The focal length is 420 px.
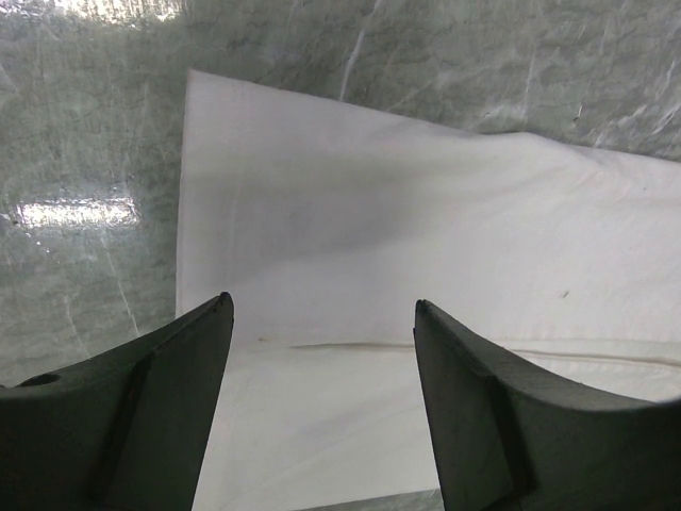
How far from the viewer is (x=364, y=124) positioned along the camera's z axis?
7.01 inches

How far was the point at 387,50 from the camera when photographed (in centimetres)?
16.8

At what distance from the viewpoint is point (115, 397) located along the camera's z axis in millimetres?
74

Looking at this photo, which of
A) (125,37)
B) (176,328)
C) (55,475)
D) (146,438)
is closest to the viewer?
(55,475)

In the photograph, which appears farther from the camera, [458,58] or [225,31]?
[458,58]

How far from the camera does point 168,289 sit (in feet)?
0.600

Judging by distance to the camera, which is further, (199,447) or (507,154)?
(507,154)

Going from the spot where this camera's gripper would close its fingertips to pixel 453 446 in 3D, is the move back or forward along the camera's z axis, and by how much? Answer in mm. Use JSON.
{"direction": "back", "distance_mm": 50}

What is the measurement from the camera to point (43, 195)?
0.153 m

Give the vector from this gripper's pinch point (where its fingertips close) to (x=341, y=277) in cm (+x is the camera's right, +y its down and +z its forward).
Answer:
(0.7, -0.8, 5.8)

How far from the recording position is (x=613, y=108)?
0.214 meters

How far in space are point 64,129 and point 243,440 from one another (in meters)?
0.177

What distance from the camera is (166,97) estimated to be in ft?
0.498

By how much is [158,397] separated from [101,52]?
4.71 inches

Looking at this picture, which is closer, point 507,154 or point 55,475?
point 55,475

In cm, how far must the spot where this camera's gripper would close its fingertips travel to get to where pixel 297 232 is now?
5.2

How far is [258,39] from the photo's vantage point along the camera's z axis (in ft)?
0.502

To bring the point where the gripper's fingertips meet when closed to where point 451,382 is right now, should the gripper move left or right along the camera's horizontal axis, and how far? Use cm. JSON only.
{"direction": "right", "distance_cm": 3.3}

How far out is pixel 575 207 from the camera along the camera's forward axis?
0.234m

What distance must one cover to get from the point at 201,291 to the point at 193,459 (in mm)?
88

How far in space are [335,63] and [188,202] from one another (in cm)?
8.1

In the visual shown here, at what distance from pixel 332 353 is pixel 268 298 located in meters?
0.051

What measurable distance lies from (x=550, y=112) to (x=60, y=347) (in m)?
0.253

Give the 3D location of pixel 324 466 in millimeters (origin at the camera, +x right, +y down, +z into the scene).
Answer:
(-10, 132, 263)

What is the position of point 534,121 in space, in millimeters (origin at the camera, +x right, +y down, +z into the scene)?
(96, -67, 204)

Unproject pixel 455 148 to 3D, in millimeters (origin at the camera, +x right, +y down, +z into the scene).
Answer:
(55, -52, 196)

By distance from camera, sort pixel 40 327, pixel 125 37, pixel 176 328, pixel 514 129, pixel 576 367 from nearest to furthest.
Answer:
pixel 176 328, pixel 125 37, pixel 40 327, pixel 514 129, pixel 576 367
